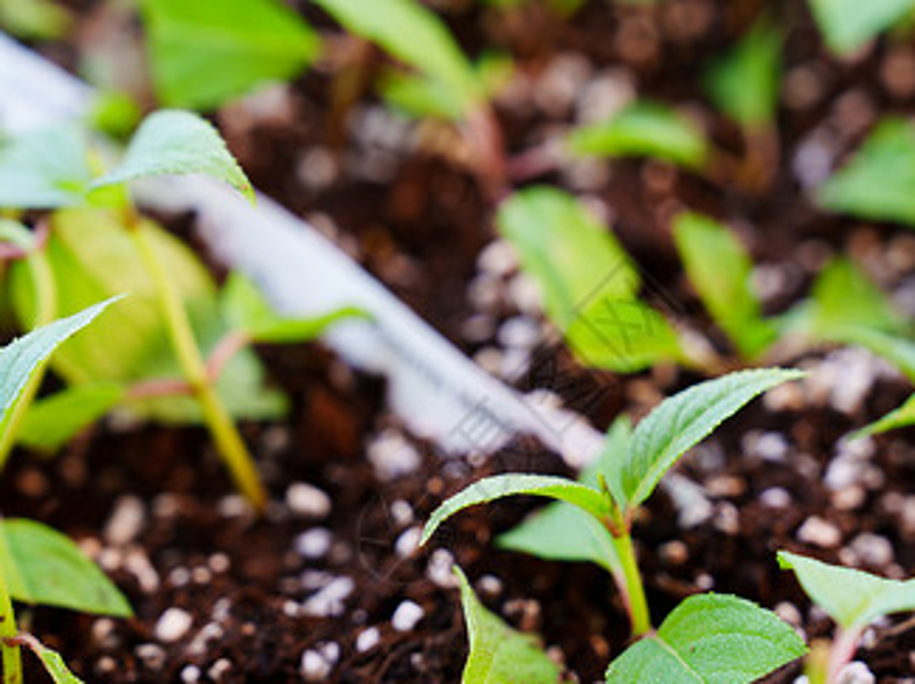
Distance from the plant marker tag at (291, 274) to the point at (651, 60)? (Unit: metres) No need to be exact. 0.09
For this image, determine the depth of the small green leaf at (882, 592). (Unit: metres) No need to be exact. 0.18
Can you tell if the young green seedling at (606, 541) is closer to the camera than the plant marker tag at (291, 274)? yes
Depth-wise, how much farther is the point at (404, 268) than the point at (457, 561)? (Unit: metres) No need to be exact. 0.05
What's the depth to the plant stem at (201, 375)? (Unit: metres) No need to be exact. 0.24
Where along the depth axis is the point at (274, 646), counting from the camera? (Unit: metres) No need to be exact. 0.22
